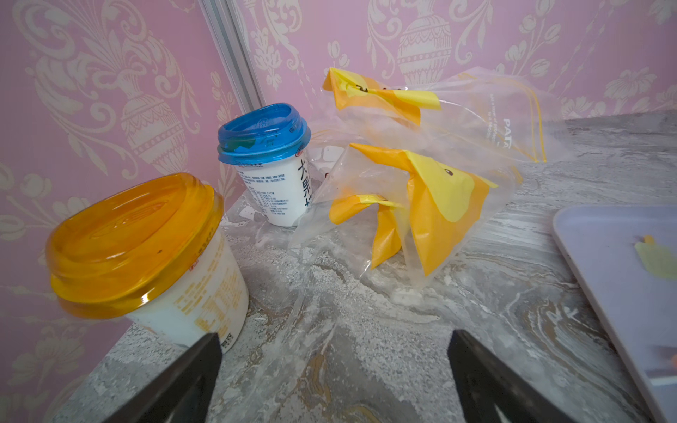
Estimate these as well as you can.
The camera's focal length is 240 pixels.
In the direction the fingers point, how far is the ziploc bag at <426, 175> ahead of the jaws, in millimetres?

Close to 90 millimetres.

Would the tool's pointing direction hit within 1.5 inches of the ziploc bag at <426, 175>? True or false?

False

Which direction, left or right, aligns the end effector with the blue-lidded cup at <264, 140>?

Left.

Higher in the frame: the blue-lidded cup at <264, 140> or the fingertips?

In the frame, the blue-lidded cup at <264, 140> appears higher than the fingertips.

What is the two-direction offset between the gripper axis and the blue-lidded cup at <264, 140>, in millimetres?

It's 65 millimetres to the left and 42 millimetres up in the gripper's frame.

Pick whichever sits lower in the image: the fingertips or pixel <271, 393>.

In the image, pixel <271, 393> appears lower than the fingertips.

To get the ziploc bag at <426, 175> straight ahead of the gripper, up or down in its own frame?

To aim directly at the ziploc bag at <426, 175>, the end effector must shift, in its own frame, up.

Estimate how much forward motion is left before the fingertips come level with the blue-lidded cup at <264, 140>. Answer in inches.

About 6.2 inches along the axis.

